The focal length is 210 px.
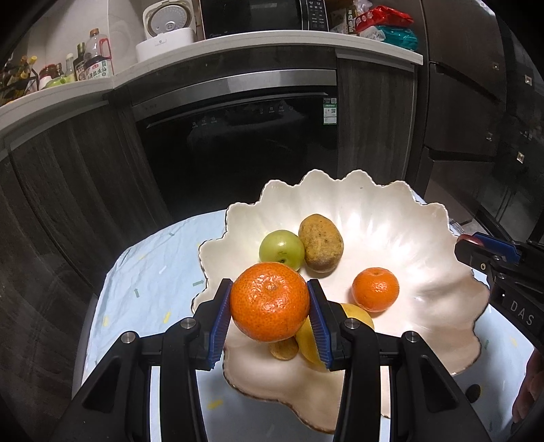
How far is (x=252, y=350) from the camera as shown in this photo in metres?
0.149

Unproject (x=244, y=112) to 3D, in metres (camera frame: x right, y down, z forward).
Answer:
(-0.068, -0.325, 0.507)

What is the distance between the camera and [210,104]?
0.473 metres

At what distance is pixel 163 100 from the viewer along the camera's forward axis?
0.432 m

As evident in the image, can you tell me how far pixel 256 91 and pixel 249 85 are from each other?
0.085 feet

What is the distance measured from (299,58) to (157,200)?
616 millimetres

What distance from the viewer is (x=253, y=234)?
23.9 cm

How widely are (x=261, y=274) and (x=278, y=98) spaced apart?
54.9 centimetres

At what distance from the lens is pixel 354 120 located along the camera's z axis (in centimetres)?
56.0

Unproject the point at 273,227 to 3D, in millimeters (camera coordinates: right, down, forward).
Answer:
(5, -3, 257)

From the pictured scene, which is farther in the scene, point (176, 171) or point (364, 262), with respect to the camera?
point (176, 171)

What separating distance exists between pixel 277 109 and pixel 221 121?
0.160m

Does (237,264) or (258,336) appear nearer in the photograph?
(258,336)

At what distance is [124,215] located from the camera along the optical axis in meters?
0.458

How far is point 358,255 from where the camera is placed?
241 mm

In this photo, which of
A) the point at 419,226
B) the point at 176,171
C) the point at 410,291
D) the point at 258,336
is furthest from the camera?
the point at 176,171

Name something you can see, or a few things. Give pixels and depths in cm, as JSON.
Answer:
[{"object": "mandarin", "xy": [270, 301], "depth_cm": 9.3}, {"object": "bowl", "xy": [390, 218], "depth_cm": 24.6}]

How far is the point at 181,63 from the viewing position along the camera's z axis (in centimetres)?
37.4
